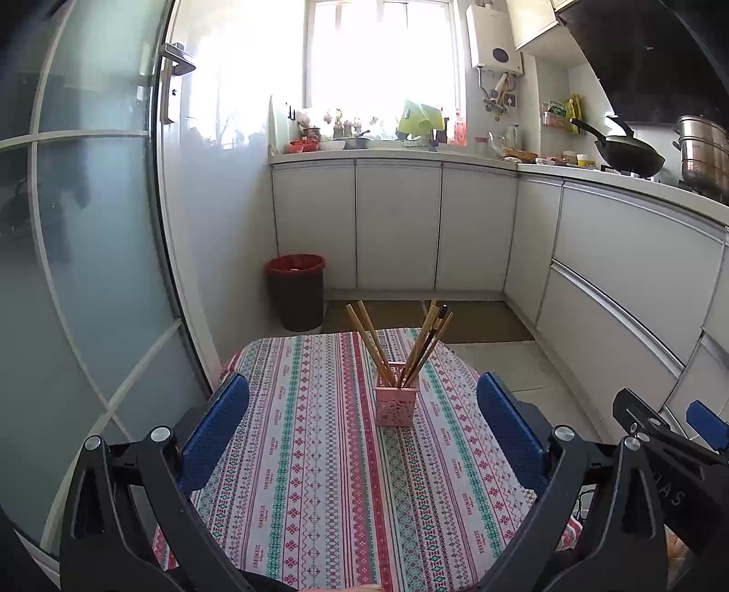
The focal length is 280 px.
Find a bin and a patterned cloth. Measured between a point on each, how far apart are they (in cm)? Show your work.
Bin: at (295, 276), depth: about 112.3 cm
Patterned cloth: at (315, 496), depth: about 35.0 cm
Offset in the image plane: about 44.5 cm
Depth offset = 112.3 - 35.0 = 77.3 cm
Straight-line distance = sqrt(offset in the image plane^2 + depth offset^2) = sqrt(44.5^2 + 77.3^2) = 89.2 cm
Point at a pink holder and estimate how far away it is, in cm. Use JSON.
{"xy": [393, 403], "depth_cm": 45.7}
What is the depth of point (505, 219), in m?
1.259
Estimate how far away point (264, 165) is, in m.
1.113
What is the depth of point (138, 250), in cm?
35.4
